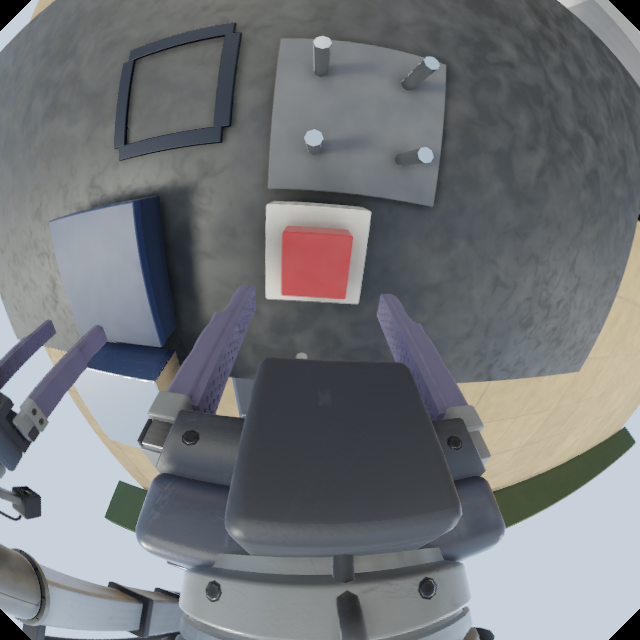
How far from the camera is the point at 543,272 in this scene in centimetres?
32.8

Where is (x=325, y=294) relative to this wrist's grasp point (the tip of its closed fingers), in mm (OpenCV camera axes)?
(7, -13, 91)

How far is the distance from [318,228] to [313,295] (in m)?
0.07

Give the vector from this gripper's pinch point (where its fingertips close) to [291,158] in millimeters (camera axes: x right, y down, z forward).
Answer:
(-30, -167, 81)

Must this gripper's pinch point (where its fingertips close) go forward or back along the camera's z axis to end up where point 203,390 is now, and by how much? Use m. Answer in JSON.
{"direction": "back", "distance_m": 0.087}

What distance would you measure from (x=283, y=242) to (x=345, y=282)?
0.235ft

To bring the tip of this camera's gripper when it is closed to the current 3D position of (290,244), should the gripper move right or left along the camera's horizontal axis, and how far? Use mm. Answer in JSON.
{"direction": "left", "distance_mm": 26}

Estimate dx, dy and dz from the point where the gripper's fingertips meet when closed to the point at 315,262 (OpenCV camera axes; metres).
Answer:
(-0.003, -0.042, 0.074)

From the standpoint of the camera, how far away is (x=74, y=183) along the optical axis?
23.6cm

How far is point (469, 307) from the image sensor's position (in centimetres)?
36.1

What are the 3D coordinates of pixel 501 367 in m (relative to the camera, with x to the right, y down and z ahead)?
(0.368, 0.096, 0.431)

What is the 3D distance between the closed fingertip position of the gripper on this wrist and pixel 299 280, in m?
0.09

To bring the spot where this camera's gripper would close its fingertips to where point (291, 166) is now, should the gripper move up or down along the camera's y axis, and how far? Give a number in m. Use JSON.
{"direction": "up", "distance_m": 0.159}

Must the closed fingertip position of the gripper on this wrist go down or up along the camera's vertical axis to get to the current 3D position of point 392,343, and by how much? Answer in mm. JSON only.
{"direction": "down", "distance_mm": 25}

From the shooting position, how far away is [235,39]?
0.543 ft

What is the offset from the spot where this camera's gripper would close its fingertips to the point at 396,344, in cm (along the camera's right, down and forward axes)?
(4.1, 2.5, -3.7)

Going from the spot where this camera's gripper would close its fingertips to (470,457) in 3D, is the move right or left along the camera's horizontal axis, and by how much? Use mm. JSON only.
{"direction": "right", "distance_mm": 40}

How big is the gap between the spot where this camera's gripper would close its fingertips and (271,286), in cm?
13.8

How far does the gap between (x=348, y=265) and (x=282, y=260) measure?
0.207 ft

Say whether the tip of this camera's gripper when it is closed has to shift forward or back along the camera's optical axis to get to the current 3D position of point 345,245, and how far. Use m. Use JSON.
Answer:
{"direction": "forward", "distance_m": 0.066}
